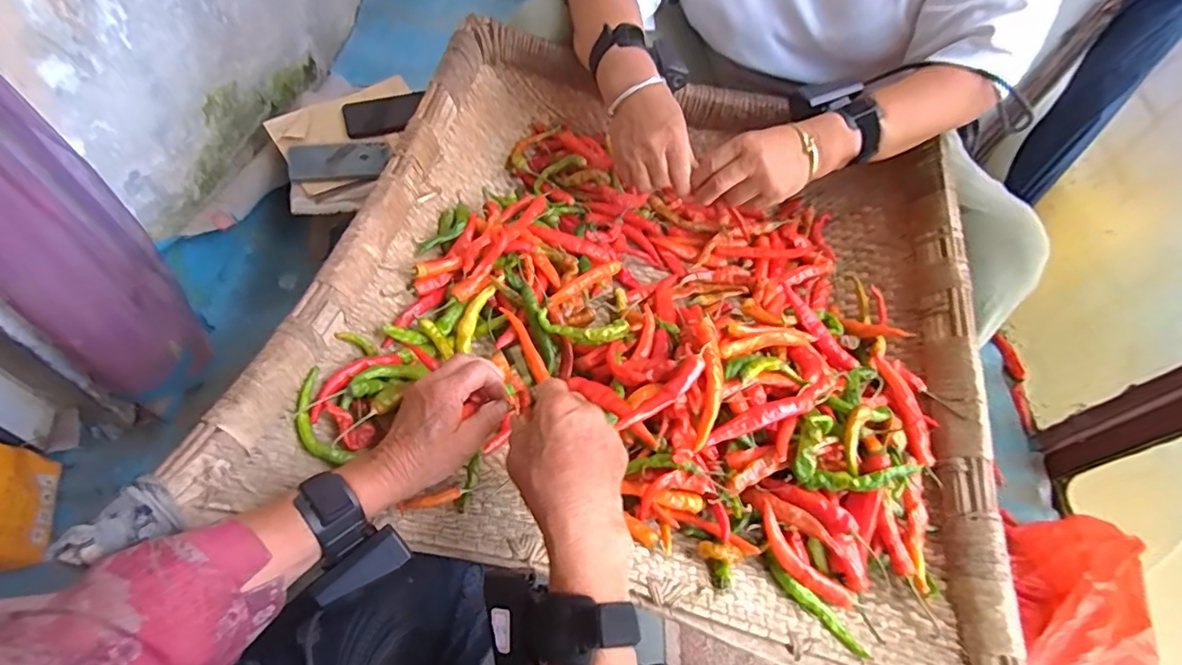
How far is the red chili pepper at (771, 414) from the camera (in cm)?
49.9
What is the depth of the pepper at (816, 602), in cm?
47.5
